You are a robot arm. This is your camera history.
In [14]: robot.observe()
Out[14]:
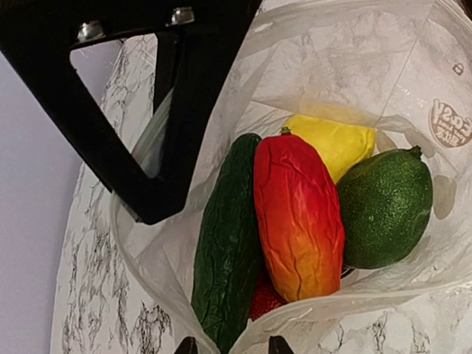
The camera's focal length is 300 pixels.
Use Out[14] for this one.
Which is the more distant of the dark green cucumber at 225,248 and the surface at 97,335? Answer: The surface at 97,335.
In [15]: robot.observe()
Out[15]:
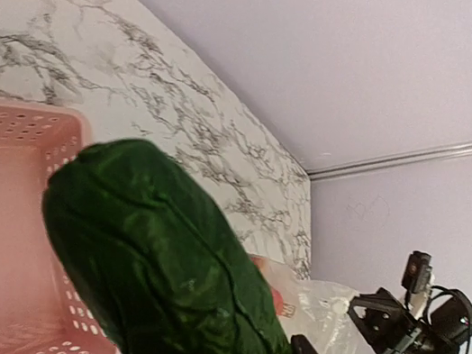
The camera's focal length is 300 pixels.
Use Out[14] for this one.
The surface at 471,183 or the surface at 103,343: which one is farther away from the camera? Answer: The surface at 103,343.
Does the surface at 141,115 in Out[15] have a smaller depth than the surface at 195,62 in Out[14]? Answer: No.
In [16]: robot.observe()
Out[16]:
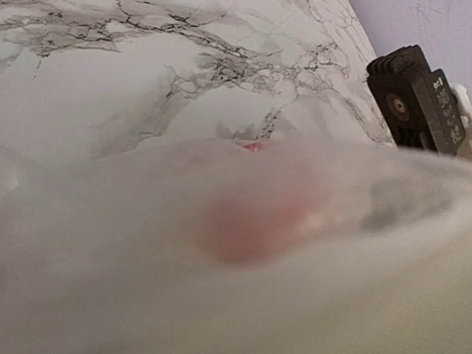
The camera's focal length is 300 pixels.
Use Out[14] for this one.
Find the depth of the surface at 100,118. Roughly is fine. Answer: 7 centimetres.
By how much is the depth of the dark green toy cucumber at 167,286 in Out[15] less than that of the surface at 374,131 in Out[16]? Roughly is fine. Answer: 31 centimetres.
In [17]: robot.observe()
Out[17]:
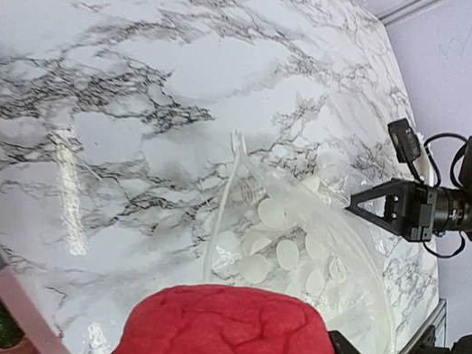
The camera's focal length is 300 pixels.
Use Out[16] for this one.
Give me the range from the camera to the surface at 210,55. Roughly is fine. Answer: 21 centimetres.
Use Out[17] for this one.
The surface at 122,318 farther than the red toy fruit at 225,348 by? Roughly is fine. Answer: 13 centimetres.
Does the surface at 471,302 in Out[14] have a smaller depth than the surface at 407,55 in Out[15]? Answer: Yes.
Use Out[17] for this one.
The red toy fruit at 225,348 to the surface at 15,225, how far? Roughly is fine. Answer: 17 centimetres.
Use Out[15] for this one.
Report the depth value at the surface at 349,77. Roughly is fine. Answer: 59 centimetres.
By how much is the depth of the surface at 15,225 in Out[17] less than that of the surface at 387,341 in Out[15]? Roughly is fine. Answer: 17 centimetres.
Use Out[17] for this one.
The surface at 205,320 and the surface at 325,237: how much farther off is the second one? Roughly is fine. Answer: 27 centimetres.
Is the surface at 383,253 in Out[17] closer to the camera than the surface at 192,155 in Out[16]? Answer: No.
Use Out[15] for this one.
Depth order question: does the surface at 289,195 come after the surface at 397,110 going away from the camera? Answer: Yes.
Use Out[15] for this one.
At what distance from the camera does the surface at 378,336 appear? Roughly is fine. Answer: 34 centimetres.
